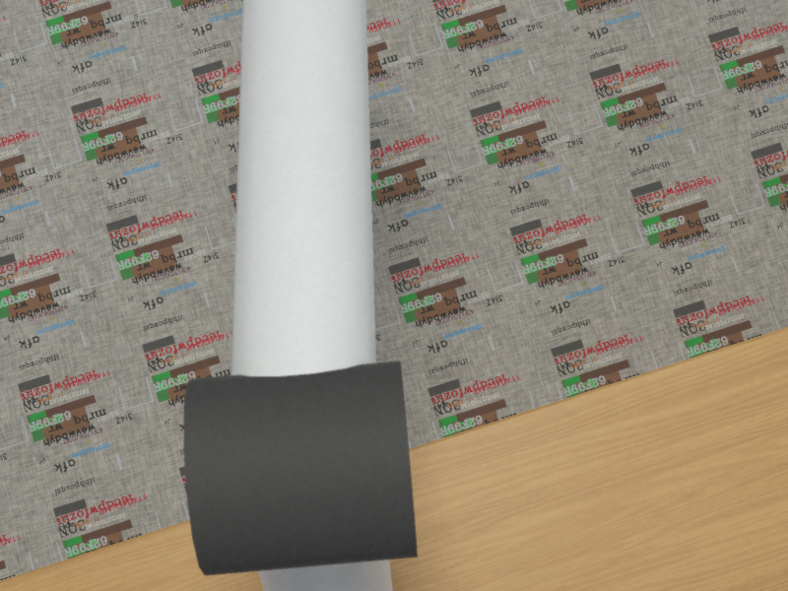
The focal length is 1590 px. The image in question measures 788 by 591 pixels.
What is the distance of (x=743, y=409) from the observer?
1.142m

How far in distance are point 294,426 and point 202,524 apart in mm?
51

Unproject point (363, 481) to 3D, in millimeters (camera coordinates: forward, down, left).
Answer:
(607, 71, 11)

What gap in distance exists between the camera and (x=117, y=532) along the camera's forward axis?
199.9 cm

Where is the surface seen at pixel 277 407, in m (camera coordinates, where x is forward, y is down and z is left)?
(0.618, 0.043, 0.045)

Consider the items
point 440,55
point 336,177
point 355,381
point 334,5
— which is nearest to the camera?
point 355,381

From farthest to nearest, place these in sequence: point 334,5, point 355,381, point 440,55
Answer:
point 440,55 → point 334,5 → point 355,381

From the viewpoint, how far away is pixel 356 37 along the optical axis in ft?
2.475

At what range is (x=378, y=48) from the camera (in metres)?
2.095

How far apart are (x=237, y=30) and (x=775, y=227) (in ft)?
2.452

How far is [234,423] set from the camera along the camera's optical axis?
0.615 m

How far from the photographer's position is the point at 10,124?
6.829 ft

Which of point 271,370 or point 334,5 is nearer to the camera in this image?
point 271,370

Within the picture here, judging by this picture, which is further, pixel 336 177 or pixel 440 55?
pixel 440 55

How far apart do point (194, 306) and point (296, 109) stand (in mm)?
1351

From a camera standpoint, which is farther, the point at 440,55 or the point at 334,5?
the point at 440,55

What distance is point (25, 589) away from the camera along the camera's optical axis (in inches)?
44.29

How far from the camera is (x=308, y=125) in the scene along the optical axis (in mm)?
707

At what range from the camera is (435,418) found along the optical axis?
201.9 cm

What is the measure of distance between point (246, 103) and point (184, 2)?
1.421 m

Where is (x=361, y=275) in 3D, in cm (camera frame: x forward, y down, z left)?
(67.9, -0.9, 1.4)

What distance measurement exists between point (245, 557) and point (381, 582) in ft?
0.411

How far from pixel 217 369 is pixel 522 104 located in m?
0.525
